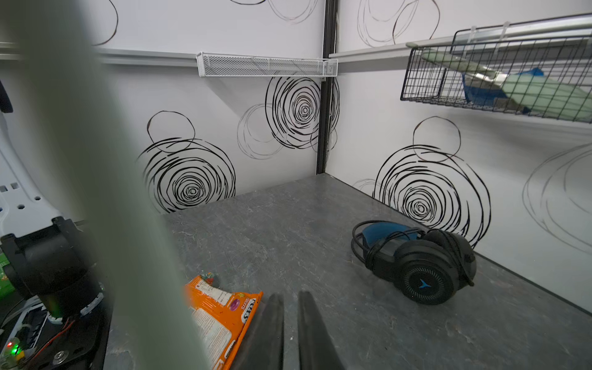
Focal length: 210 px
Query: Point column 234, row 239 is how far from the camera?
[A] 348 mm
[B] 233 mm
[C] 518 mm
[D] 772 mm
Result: [C] 518 mm
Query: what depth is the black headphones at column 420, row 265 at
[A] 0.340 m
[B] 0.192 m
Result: [A] 0.340 m
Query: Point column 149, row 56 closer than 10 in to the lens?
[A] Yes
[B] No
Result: [B] No
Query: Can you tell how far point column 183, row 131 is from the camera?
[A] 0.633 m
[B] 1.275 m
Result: [A] 0.633 m
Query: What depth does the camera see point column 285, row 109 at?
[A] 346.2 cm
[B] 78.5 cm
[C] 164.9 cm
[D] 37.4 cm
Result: [B] 78.5 cm
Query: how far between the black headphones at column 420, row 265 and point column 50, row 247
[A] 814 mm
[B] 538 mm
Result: [B] 538 mm
